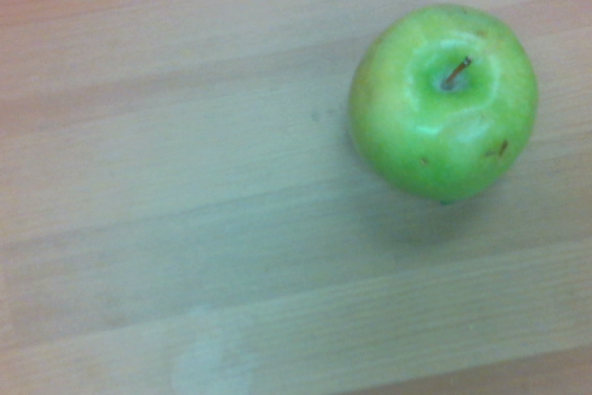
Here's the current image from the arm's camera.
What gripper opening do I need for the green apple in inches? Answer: 2.6 in.
